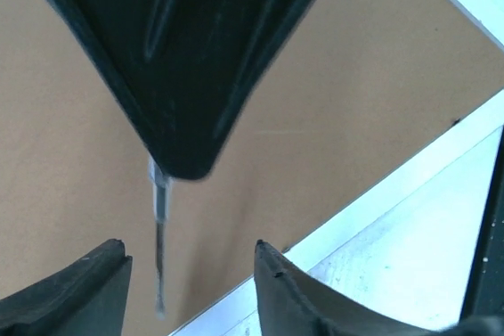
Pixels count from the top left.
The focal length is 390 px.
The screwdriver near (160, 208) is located 11.0 cm from the end effector's fingertips.
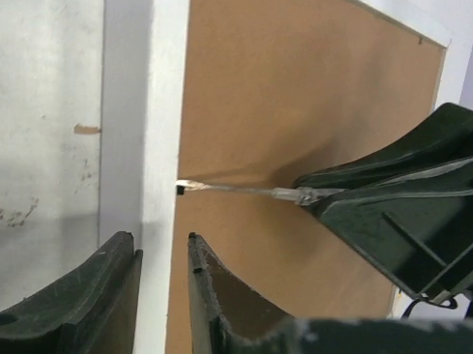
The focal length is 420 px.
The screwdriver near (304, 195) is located 9.2 cm from the end effector's fingertips.
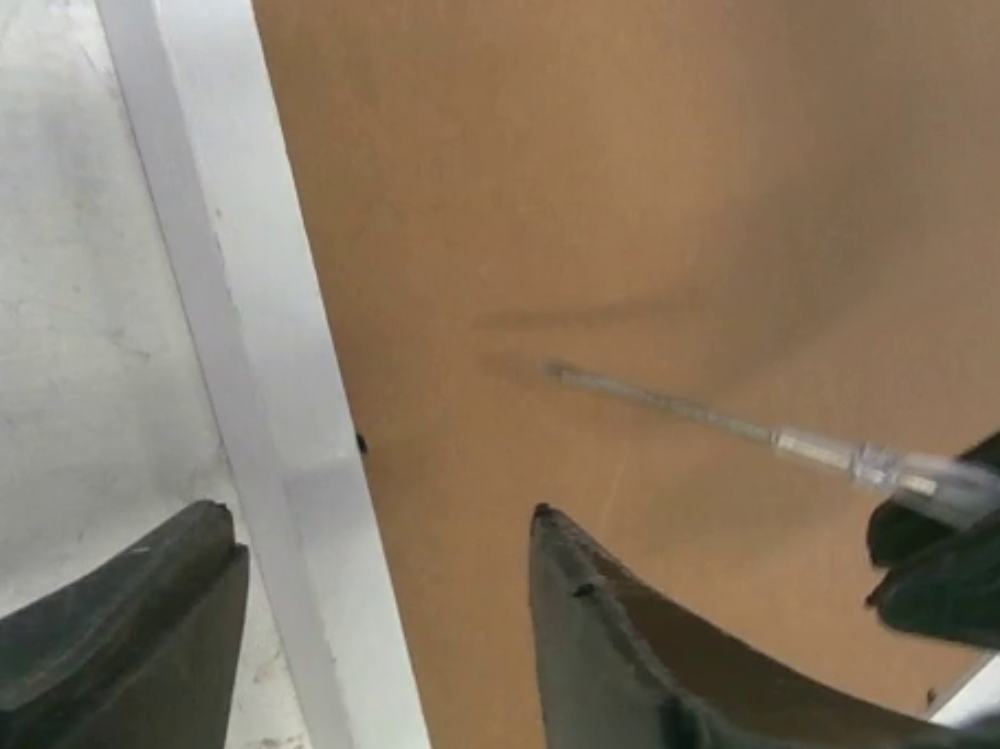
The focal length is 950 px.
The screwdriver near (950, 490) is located 11.8 cm from the end effector's fingertips.
